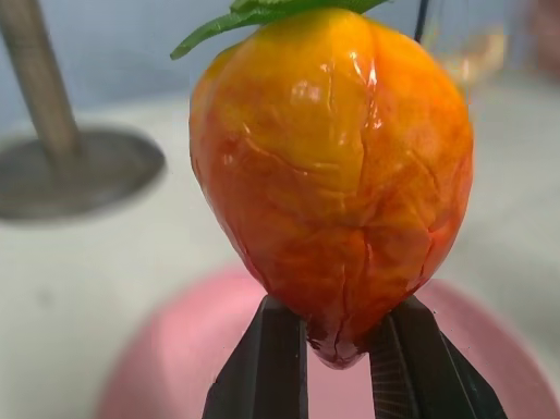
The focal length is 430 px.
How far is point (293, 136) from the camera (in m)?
0.061
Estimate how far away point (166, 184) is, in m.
0.377
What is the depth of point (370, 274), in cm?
6.8
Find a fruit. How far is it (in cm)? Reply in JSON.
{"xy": [331, 131], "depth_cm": 6.0}
